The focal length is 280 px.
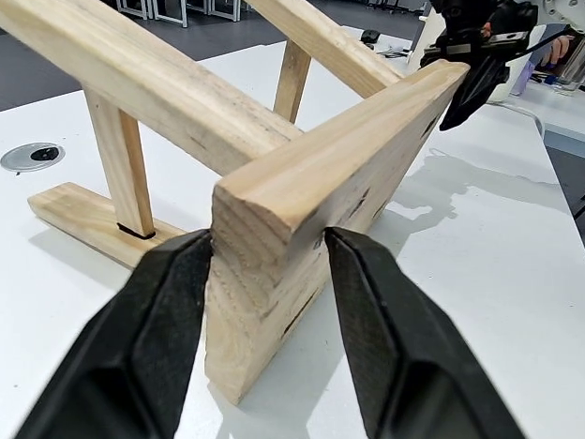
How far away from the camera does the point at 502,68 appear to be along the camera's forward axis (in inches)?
10.40

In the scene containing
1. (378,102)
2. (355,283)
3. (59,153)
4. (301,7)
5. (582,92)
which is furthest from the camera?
(582,92)

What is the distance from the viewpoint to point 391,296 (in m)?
0.062

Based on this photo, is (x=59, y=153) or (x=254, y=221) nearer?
(x=254, y=221)

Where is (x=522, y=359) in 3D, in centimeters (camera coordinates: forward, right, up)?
(19.6, 15.8, -9.7)

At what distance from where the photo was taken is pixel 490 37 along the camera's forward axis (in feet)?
0.833

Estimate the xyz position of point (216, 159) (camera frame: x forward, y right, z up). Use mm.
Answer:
(105, -28, 22)

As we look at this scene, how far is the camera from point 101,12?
0.391 feet

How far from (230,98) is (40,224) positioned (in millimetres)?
219

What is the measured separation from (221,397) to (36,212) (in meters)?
0.209

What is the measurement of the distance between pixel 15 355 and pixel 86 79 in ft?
0.512

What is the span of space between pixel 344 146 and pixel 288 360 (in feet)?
0.436

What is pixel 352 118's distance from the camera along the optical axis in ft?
0.408

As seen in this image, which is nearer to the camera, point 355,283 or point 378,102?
point 355,283

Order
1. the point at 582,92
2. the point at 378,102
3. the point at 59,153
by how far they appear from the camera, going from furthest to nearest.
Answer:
the point at 582,92 → the point at 59,153 → the point at 378,102

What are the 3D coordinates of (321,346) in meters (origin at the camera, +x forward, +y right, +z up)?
(0.179, 0.018, -0.081)

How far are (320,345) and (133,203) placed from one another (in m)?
0.155

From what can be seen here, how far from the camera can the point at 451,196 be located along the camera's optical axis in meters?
0.342

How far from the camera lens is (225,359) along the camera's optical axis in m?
0.126

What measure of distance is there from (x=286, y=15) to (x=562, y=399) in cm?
31.4

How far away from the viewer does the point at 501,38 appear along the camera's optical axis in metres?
0.251

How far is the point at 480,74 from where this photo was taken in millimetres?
261

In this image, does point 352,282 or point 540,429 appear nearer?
point 352,282
